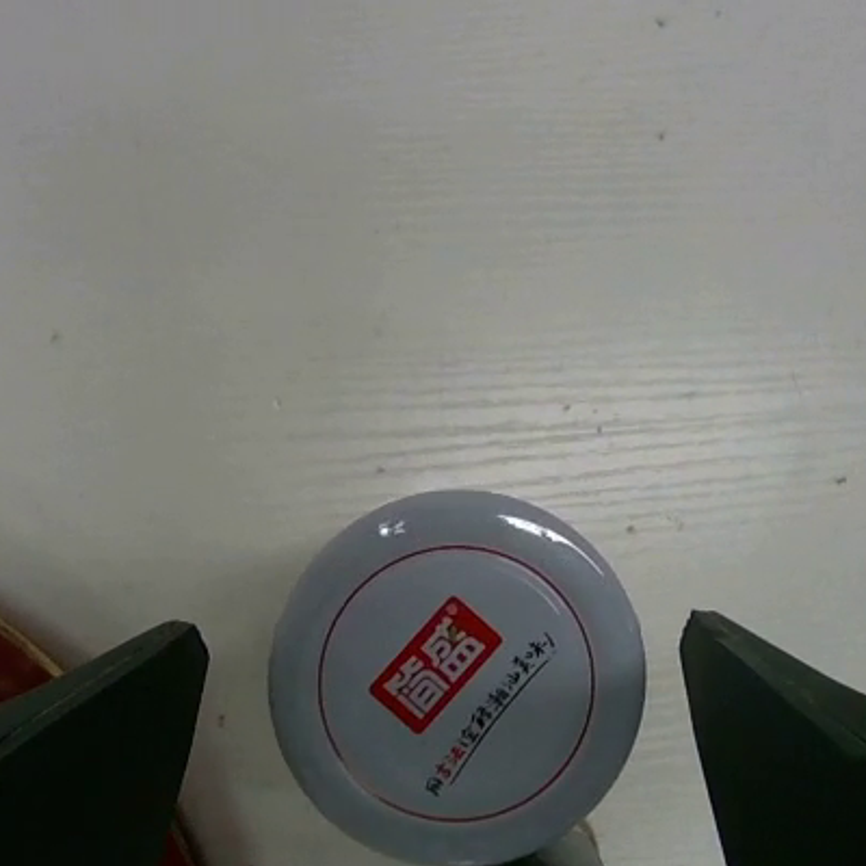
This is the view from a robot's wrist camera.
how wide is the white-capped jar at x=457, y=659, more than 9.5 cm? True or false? false
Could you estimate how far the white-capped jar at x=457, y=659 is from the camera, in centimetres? 13.6
